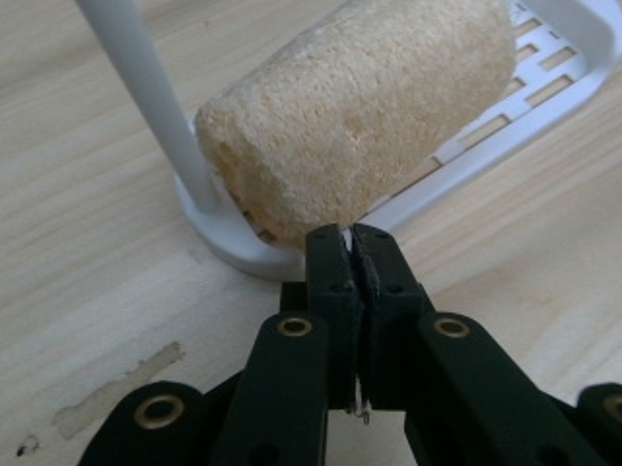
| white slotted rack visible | 1 |
